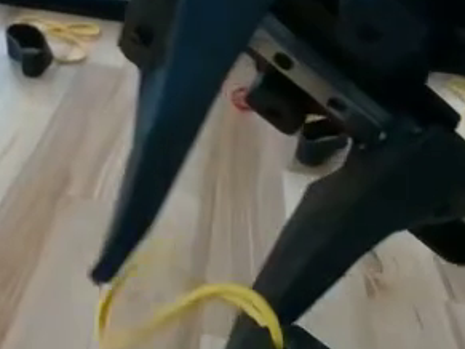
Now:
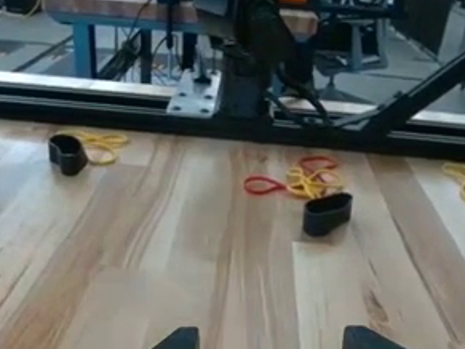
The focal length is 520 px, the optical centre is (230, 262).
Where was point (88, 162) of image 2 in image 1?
[54, 60]
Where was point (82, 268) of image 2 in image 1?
[47, 198]
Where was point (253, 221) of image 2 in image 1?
[241, 145]
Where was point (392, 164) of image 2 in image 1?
hidden
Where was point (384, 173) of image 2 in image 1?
hidden
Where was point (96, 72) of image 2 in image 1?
out of view
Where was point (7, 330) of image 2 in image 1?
out of view
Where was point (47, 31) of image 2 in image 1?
out of view
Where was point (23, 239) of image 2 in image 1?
out of view
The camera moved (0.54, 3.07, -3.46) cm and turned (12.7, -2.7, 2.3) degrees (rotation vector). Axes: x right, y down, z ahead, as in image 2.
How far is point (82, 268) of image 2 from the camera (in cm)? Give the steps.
In image 1: (47, 198)
Lens distortion: small
With the camera's turn undone = (47, 198) rotated by (-12.7, 2.7, -2.3) degrees = (74, 321)
Shift in y = 321 - 268 = 53 px
Pixels from centre = 321 - 262 = 59 px
Depth = (focal length · move down - pixels from centre · move ahead) / shift = (520 · 3.07 - 59 · (-3.46)) / 53 = (1596.4 - (-204.14)) / 53 = 1800.54 / 53 = 34.0 cm
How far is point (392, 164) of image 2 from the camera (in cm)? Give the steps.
In image 1: hidden, so can't triangulate
Depth ≈ 53.4 cm
